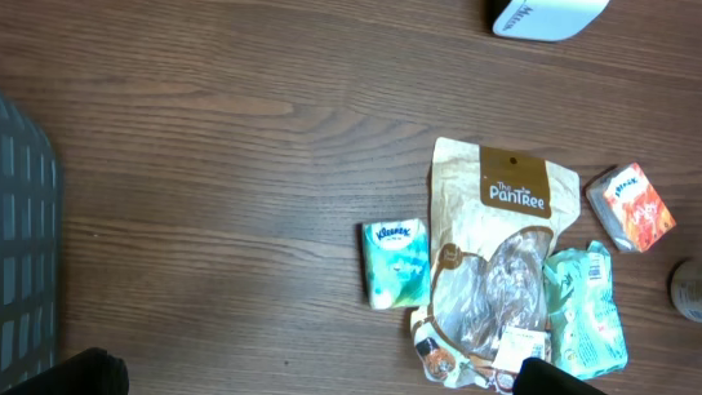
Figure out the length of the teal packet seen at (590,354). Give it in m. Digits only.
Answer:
0.118
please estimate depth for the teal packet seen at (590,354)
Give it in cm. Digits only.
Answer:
38.6
